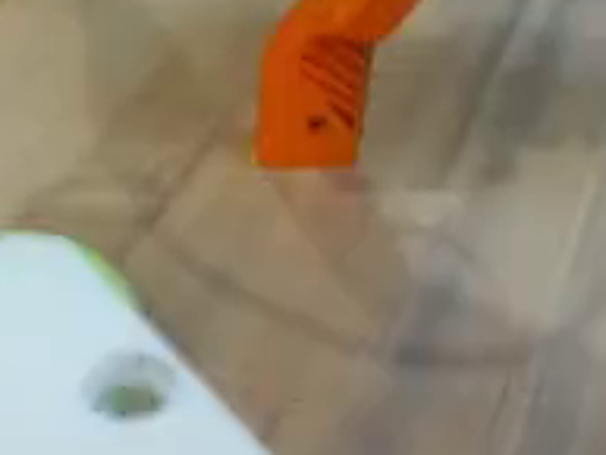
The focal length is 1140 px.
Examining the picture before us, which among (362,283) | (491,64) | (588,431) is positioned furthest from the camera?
(491,64)

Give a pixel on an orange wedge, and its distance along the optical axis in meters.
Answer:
[318, 73], 0.430 meters

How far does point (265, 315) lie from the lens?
0.398m

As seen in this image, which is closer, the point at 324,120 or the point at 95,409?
the point at 95,409

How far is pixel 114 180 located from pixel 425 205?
0.122 m

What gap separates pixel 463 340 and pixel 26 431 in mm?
305

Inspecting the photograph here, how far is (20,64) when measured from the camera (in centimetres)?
49.6

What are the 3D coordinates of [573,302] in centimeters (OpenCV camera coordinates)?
(9.7, 2.6, 41.9)

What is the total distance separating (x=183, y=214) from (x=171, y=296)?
0.139ft

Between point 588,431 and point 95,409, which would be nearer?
point 95,409

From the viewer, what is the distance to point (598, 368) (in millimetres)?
397

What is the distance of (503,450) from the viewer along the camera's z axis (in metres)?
0.367

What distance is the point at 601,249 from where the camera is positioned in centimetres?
44.3

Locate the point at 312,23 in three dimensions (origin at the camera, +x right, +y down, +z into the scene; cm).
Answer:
(0.3, -7.5, 41.4)

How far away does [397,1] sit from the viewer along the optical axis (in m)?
0.392

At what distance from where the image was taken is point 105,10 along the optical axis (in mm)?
537

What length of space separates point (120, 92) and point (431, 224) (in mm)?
146

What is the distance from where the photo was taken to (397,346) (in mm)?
395
